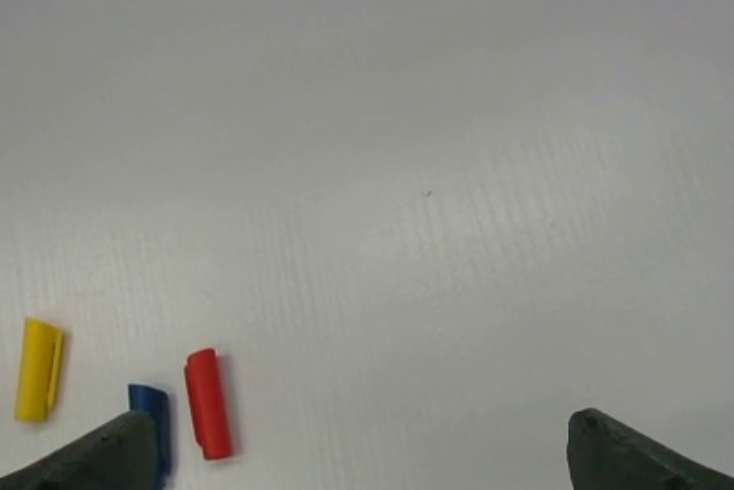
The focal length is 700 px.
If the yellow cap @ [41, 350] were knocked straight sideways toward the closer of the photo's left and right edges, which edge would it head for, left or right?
left
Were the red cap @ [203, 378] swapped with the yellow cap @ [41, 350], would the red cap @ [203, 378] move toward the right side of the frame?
no
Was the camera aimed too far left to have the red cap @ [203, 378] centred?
no
